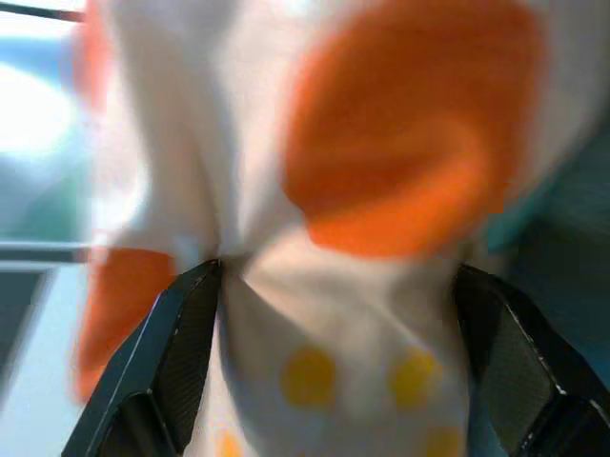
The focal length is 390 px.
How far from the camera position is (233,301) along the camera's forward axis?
97 mm

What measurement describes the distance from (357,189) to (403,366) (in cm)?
4.4

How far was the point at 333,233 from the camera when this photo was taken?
0.083 m

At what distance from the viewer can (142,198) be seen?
94 mm

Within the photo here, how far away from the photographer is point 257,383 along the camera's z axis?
9.5 cm

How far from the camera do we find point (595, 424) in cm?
6.6

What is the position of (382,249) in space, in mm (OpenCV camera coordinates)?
(17, 6, 83)

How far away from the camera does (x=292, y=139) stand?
2.94 inches

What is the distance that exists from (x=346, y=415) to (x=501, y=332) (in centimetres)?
3.9

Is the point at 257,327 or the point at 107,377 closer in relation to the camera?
the point at 107,377

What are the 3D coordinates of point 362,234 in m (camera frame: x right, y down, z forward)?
(0.012, 0.003, 0.082)

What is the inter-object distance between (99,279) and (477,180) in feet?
0.311

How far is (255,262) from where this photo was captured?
96 mm

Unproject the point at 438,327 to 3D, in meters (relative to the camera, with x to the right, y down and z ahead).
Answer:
(0.032, 0.025, 0.091)

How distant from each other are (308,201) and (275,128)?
1.6cm

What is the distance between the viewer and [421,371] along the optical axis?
0.297 feet

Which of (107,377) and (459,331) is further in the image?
(459,331)

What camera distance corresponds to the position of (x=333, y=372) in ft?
0.293

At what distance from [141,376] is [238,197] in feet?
0.137

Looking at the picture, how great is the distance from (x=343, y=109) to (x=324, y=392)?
6.3cm
